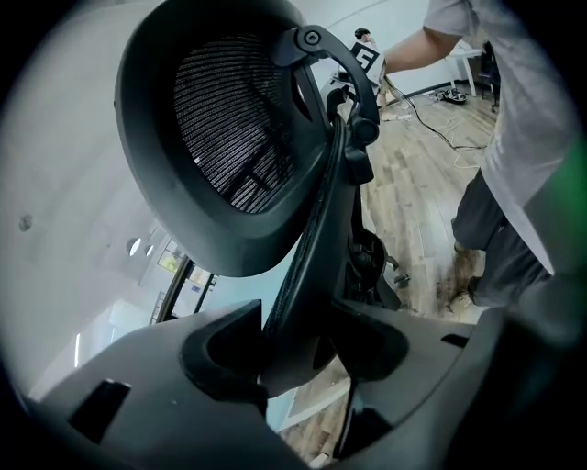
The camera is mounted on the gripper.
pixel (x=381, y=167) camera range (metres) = 1.8
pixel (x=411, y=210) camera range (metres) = 1.2
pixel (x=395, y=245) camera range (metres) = 1.1
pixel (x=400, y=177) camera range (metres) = 1.5
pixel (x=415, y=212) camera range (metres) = 1.1
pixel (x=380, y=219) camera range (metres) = 1.4
